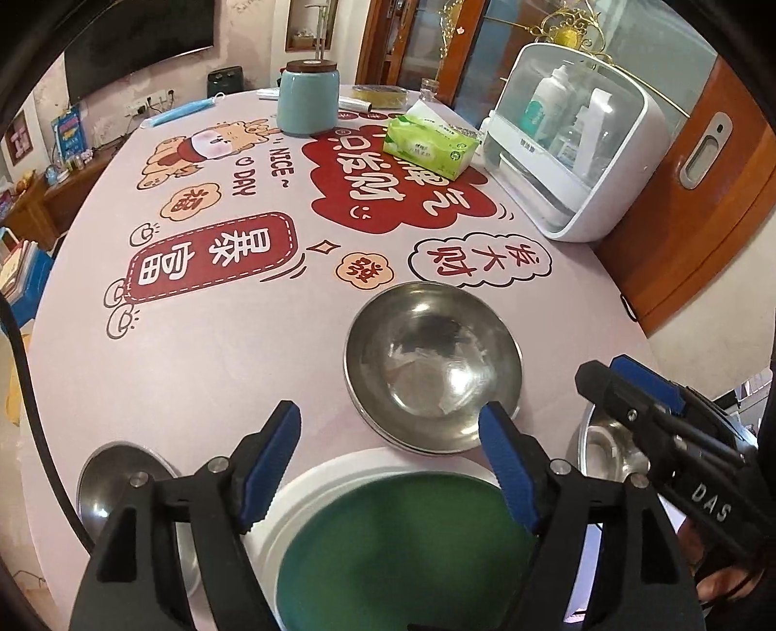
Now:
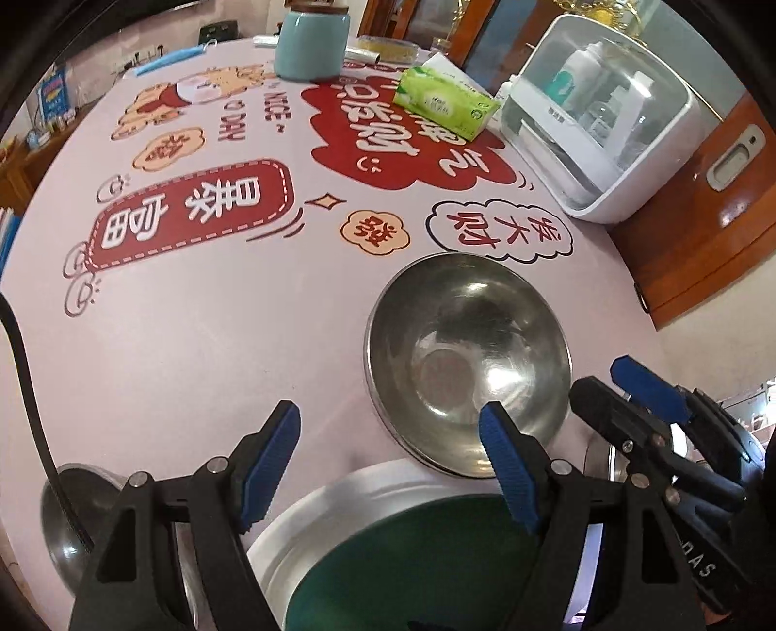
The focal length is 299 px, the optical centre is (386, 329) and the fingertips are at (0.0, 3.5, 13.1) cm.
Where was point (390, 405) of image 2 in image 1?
[368, 405]
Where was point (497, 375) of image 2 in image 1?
[459, 379]
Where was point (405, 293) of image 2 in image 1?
[375, 315]
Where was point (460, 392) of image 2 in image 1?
[430, 394]
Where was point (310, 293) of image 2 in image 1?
[310, 321]
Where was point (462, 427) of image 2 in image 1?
[429, 418]
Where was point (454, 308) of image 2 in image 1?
[419, 326]
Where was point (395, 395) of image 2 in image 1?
[372, 397]
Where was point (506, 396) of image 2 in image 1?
[464, 395]
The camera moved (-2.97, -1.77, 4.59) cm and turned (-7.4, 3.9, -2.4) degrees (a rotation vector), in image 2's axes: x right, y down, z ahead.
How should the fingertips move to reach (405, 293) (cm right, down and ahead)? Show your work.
In image 1: (375, 315)
Lens distortion: small
Without the rotation = (375, 315) rotated by (7.4, -3.9, 2.4) degrees = (356, 275)
Disparity in x = 356 - 405 = -49 px
Pixels from centre = 356 - 386 = -30 px
Depth = (focal length * move right - pixels from centre * move ahead) / disparity = (299 * (-2.97) - (-30) * 4.59) / (-49) = (-888.03 - (-137.7)) / (-49) = -750.33 / (-49) = 15.3 cm
Right of the camera = (x - centre x) * depth / focal length = (405 - 386) * 15.3 / 299 = 1.0 cm
Down from the camera = (y - centre y) * depth / focal length = (293 - 329) * 15.3 / 299 = -1.8 cm
From the fingertips = (right, down, depth) - fingertips = (1.0, -1.8, 15.3) - (0.0, 3.5, 13.1) = (1.0, -5.3, 2.2) cm
If I closed now, would that point be between the fingertips? no
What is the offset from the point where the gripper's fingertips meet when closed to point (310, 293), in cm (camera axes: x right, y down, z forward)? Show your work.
In image 1: (310, 321)
Lens distortion: small
Without the rotation = (310, 321) rotated by (7.4, -3.9, 2.4) degrees = (288, 278)
Disparity in x = 288 - 310 = -22 px
Pixels from centre = 288 - 386 = -98 px
Depth = (focal length * move right - pixels from centre * move ahead) / disparity = (299 * (-2.97) - (-98) * 4.59) / (-22) = (-888.03 - (-449.82)) / (-22) = -438.21 / (-22) = 19.9 cm
Right of the camera = (x - centre x) * depth / focal length = (310 - 386) * 19.9 / 299 = -5.1 cm
Down from the camera = (y - centre y) * depth / focal length = (293 - 329) * 19.9 / 299 = -2.4 cm
From the fingertips = (right, down, depth) - fingertips = (-5.1, -2.4, 19.9) - (0.0, 3.5, 13.1) = (-5.1, -5.9, 6.8) cm
If I closed now, would that point be between the fingertips? no
